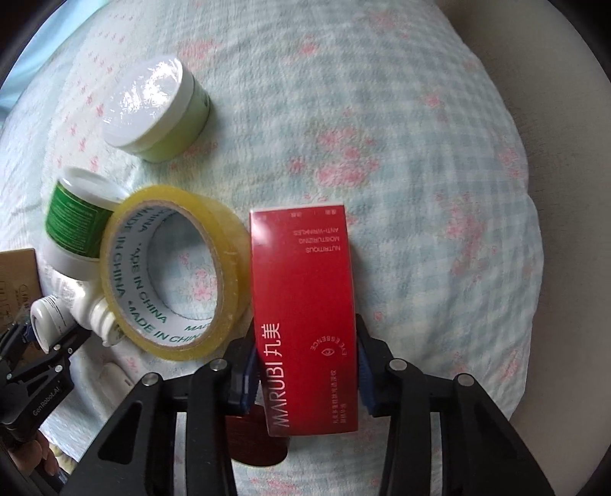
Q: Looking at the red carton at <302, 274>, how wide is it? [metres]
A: Probably around 0.04 m.
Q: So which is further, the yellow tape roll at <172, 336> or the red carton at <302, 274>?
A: It's the yellow tape roll.
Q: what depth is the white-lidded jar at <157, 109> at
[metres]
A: Close to 0.10 m.
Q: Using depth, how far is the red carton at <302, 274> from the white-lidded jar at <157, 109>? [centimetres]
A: My estimate is 14 cm.
